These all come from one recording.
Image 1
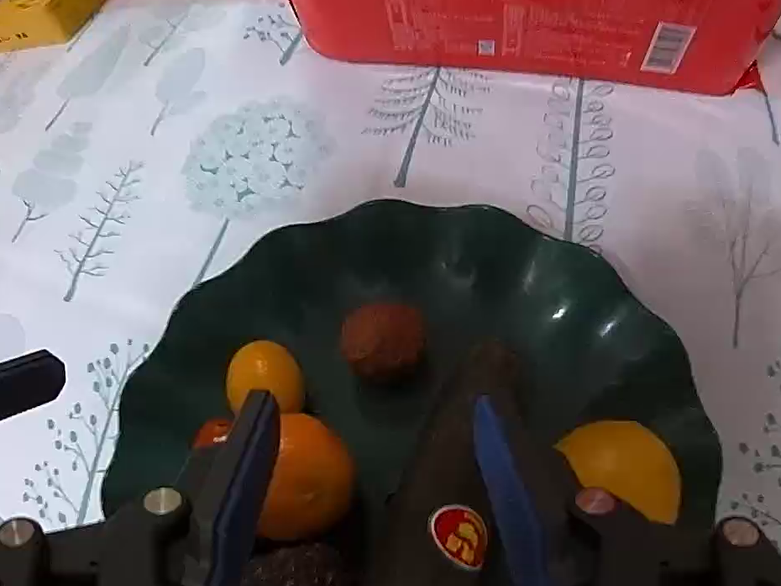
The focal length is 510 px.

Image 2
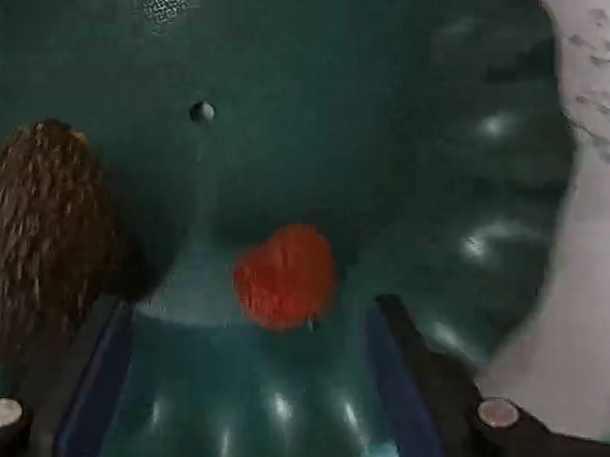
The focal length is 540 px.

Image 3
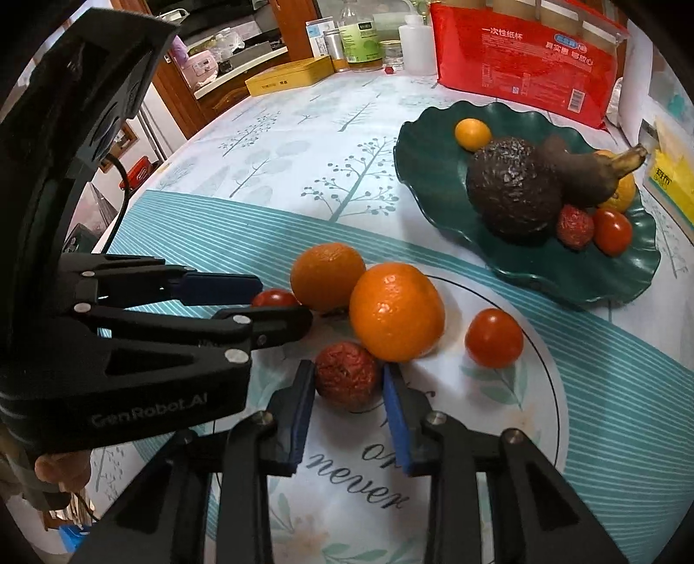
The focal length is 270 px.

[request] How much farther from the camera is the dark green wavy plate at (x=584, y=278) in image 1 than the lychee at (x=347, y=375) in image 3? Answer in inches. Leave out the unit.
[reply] 3.4
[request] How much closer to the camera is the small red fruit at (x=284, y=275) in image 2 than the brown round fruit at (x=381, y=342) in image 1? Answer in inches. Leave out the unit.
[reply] 1.5
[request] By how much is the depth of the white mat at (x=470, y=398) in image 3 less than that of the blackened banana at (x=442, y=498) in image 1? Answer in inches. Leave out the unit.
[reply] 1.4
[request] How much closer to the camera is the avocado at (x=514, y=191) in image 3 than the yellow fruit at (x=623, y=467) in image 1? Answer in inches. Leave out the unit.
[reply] 1.2
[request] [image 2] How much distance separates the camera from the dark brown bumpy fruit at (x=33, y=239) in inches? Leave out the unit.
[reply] 5.2
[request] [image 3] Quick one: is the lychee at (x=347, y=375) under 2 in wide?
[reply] yes
